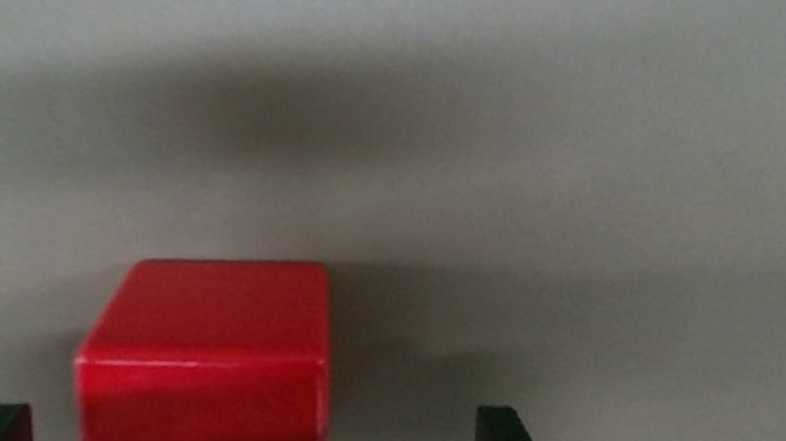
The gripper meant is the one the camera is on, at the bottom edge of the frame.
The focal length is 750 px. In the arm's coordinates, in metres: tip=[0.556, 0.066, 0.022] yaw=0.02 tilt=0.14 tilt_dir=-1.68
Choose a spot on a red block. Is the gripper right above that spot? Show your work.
Red block: at (202, 436)
Where the gripper would land: (255, 423)
Offset right in the image ≈ -0.008 m
Offset up in the image ≈ 0.008 m
Image right, in the arm's axes = (cos(yaw), sin(yaw)) = (cos(0.02), sin(0.02)) = (1.000, 0.020)
Image up, in the arm's axes = (-sin(yaw), cos(yaw)) = (-0.020, 1.000)
Move = offset right × image right + offset up × image up = -0.008 × (1.000, 0.020) + 0.008 × (-0.020, 1.000) = (-0.008, 0.008) m
New position = tip + move = (0.556, 0.066) + (-0.008, 0.008) = (0.548, 0.074) m
Length of the move = √((-0.008)² + 0.008²) = 0.011 m
Lined up (within 0.02 m)? 0.011 < 0.02, so yes
